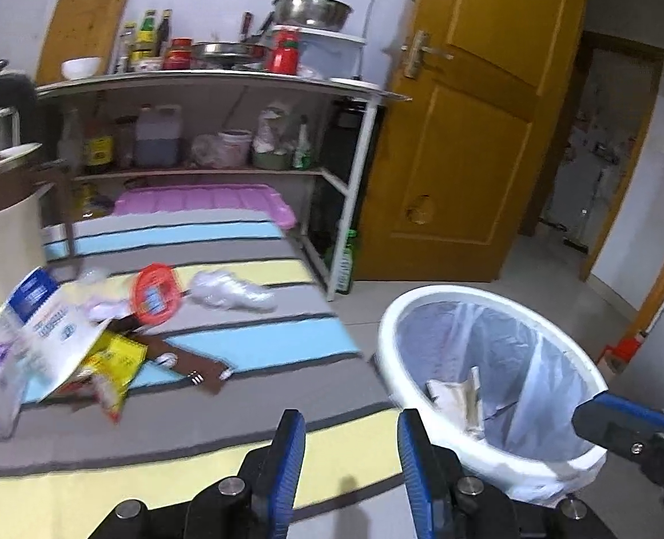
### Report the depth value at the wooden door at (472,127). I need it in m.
Approx. 1.190 m.

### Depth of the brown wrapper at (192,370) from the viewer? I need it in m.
Approx. 0.207 m.

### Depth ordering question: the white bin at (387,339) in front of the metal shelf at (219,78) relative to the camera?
Yes.

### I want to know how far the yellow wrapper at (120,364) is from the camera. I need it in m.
Approx. 0.186 m.

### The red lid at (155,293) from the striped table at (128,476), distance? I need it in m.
Approx. 0.138 m.

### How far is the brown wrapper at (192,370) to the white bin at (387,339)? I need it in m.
Approx. 0.150 m.

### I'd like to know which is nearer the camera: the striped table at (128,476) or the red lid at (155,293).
The striped table.

